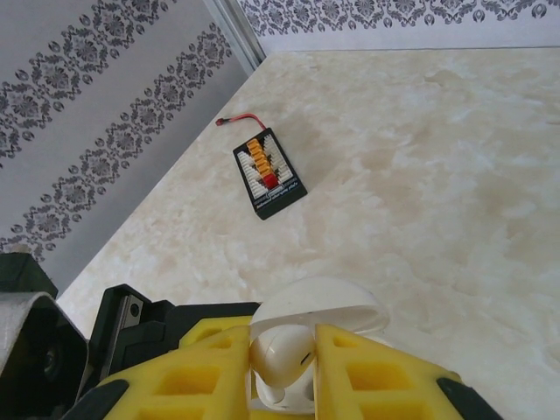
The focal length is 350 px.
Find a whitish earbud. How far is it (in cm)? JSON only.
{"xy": [283, 352], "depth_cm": 8.2}
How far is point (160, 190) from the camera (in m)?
0.582
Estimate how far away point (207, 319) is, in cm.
13.6
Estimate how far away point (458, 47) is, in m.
0.451
